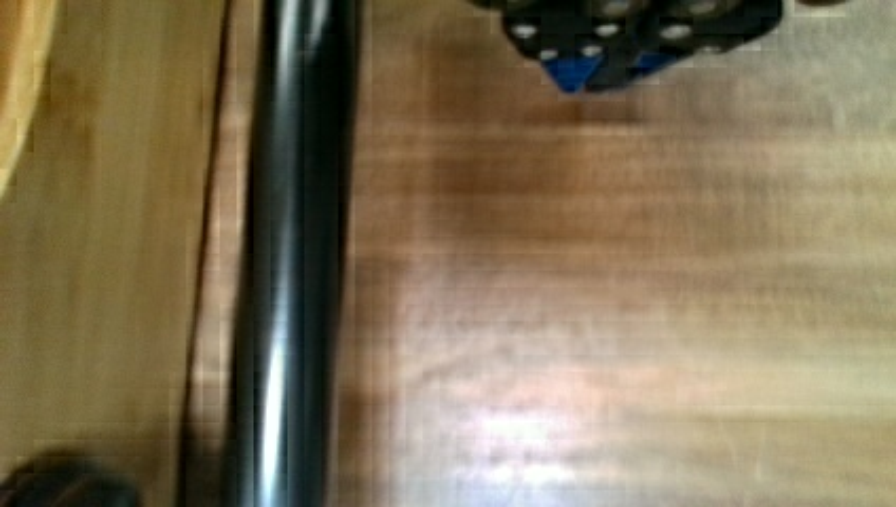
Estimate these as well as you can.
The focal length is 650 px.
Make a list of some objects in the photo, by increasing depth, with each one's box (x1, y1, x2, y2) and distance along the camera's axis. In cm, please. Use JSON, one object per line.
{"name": "black metal rod", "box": [224, 0, 357, 507], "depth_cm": 12.5}
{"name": "wooden board", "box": [0, 0, 224, 507], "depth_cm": 14.8}
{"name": "wooden board", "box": [192, 0, 896, 507], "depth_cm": 19.1}

